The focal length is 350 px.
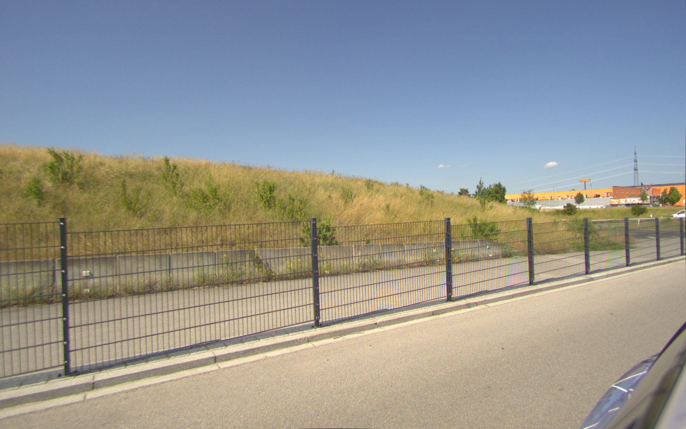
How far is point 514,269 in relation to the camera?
1011 cm

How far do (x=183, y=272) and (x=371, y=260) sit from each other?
5.31 meters

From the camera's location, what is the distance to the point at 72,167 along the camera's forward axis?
14.7m

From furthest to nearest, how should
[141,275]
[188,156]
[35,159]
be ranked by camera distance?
1. [188,156]
2. [35,159]
3. [141,275]

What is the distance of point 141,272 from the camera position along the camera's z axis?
24.9 feet

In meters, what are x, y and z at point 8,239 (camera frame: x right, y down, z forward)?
(-9.15, 0.78, 9.84)

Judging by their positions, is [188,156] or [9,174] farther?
[188,156]

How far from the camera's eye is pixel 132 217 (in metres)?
12.6

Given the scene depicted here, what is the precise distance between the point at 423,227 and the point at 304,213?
6.13m

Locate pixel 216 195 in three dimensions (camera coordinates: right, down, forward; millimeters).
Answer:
(-5174, -635, 15085)

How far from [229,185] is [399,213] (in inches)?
354

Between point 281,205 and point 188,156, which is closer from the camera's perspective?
point 281,205

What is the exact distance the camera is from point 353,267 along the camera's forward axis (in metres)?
10.3

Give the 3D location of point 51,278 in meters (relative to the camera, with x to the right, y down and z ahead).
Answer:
(-5.46, 1.25, 6.75)

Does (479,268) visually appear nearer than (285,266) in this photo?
No

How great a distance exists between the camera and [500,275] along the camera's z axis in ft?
29.4

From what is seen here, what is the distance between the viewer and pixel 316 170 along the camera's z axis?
1042 inches

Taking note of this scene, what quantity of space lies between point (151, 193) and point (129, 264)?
830cm

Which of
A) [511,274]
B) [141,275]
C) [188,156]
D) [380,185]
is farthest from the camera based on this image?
[380,185]

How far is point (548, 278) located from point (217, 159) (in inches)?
880

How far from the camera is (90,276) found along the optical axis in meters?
7.09

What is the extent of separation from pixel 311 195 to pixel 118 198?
29.4 ft

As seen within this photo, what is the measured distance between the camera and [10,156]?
17.0 metres
